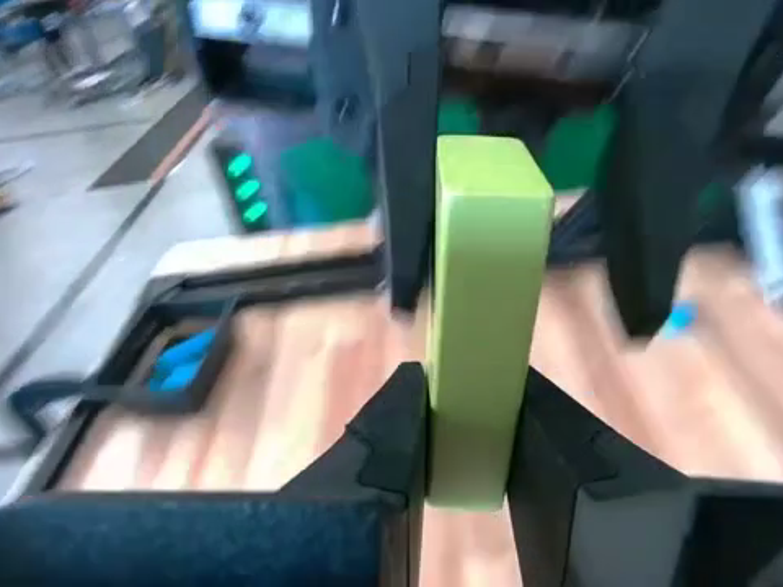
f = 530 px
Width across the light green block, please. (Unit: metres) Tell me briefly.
Around 0.014 metres, I'd say.

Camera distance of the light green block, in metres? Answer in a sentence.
That's 0.071 metres.

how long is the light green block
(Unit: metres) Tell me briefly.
Estimated 0.064 metres.

